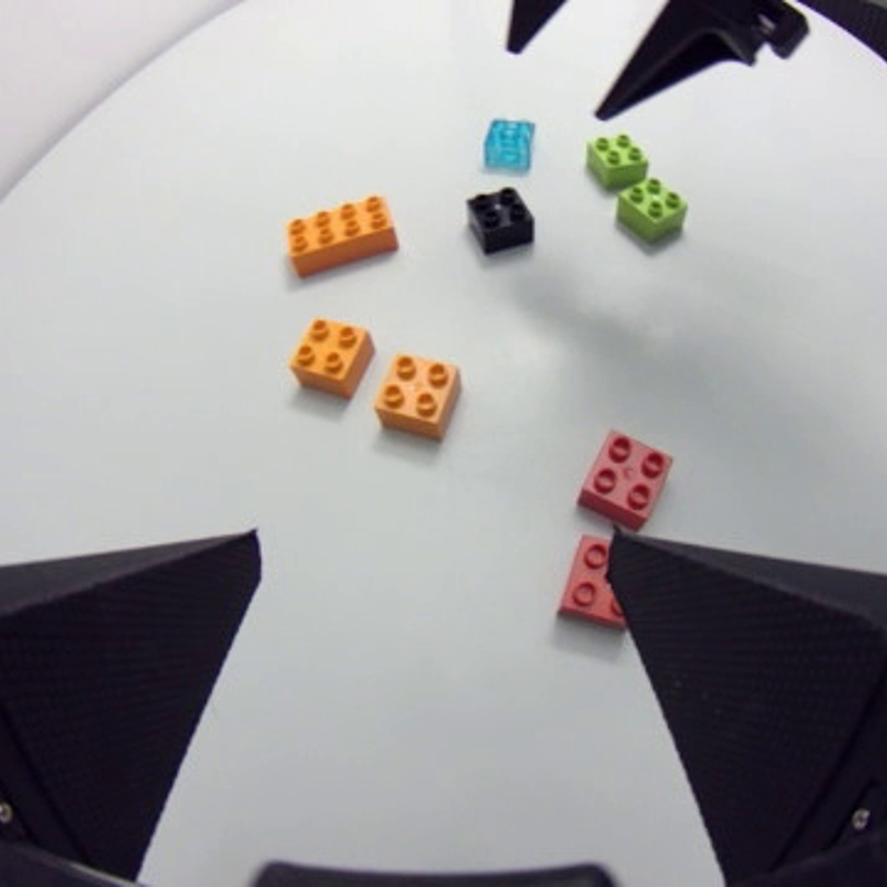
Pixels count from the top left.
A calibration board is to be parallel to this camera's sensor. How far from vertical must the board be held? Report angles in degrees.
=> 65 deg
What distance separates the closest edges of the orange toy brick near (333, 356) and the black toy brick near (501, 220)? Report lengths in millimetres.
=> 86 mm
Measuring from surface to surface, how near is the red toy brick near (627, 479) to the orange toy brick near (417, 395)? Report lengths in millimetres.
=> 66 mm
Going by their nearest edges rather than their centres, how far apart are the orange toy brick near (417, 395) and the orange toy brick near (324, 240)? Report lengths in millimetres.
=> 90 mm
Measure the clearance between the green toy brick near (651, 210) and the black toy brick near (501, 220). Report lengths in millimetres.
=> 54 mm
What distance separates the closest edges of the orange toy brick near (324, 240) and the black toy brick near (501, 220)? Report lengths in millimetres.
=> 43 mm
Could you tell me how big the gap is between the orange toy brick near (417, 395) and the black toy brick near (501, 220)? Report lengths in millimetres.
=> 86 mm
